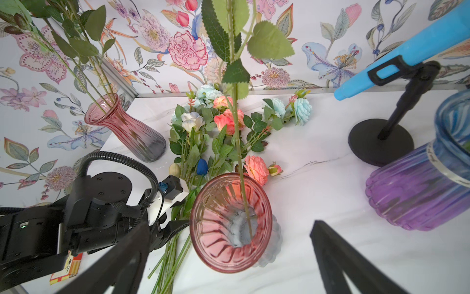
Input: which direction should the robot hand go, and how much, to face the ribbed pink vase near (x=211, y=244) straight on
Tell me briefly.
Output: 2.3 centimetres left and 9.9 centimetres down.
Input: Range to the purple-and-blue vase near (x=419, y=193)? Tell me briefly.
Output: Estimated at 23.7 centimetres.
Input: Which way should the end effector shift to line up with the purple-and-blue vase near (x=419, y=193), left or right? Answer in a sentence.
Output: I'm going with right.
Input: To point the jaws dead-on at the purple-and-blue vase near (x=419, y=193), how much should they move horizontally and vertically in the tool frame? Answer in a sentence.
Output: Shift 27.3 centimetres right and 8.1 centimetres down.
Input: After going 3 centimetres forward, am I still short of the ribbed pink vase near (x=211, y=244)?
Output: yes
